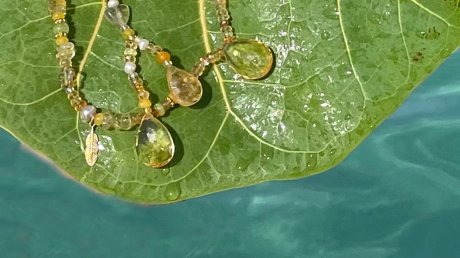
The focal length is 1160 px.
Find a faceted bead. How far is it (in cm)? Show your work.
Pixel: (153, 143)
Edges: (147, 115), (159, 167)
Apparent size = sqrt((159 - 147)**2 + (167 - 115)**2) = 53 px
True size ~ 1.7 cm
Distance = focal length * true size / apparent size = 1160 * 1.7 / 53 = 37.2 cm
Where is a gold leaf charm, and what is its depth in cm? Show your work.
Pixel: (91, 148)
Edges: (90, 165), (92, 127)
Apparent size = sqrt((92 - 90)**2 + (165 - 127)**2) = 38 px
True size ~ 1.3 cm
Distance = focal length * true size / apparent size = 1160 * 1.3 / 38 = 39.7 cm
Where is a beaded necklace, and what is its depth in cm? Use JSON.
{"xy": [119, 13], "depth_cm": 38.1}
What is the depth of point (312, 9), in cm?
37.7
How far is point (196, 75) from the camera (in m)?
0.38
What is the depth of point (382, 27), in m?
0.37
